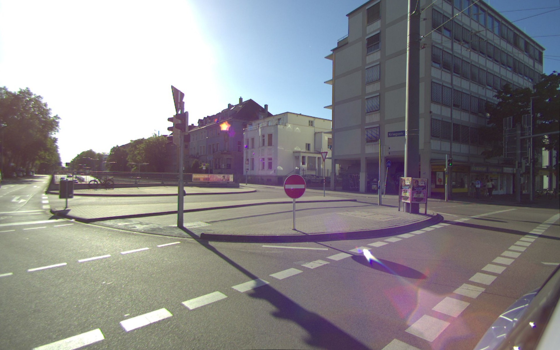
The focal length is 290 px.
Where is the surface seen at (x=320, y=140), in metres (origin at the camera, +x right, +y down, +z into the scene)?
(7.61, -5.15, 49.20)

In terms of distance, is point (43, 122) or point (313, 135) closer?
point (313, 135)

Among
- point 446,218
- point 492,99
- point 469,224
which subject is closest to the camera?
point 469,224

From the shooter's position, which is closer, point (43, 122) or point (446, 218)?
point (446, 218)

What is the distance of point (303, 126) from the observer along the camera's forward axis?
4856cm

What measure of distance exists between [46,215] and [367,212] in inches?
445

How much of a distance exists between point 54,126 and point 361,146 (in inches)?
2957

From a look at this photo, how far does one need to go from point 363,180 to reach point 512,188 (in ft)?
62.7

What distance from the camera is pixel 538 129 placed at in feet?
84.7

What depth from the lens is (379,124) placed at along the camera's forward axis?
29074 mm

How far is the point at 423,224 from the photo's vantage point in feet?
27.7

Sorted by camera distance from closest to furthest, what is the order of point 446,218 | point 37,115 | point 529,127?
point 446,218
point 529,127
point 37,115

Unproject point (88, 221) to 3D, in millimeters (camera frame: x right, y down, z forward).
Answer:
(-6030, 1549, 9315)

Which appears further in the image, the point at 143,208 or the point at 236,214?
the point at 143,208

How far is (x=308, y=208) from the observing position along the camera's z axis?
11.5m

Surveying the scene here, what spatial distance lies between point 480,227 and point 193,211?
9523 mm

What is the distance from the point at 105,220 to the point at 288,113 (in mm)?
39645

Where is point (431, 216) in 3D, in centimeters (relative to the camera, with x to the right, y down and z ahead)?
(509, 140, 946)

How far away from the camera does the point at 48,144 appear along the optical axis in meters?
70.1

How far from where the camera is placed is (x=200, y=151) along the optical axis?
74.9 m

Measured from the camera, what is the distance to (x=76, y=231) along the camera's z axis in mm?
7667

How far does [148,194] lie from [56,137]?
73553 mm

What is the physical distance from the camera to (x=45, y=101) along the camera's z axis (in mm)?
70217
